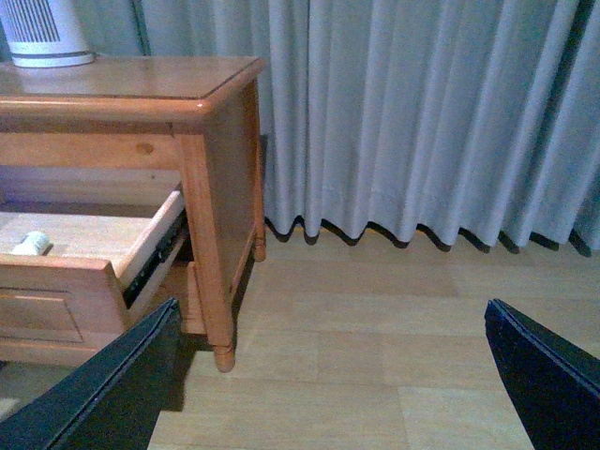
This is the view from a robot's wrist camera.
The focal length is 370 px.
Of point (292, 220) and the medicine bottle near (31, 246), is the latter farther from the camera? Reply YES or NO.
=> NO
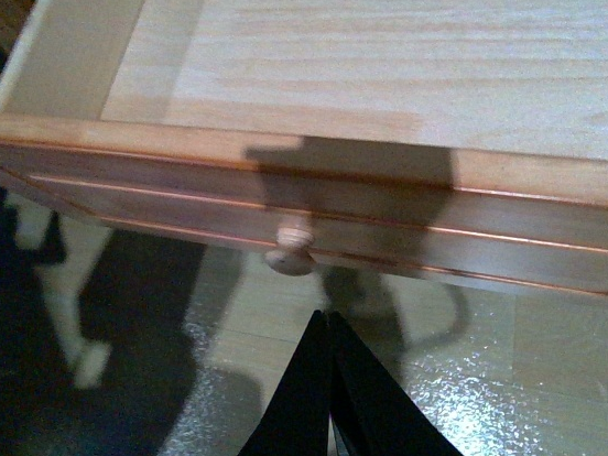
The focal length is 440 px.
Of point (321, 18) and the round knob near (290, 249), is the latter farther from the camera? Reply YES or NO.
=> NO
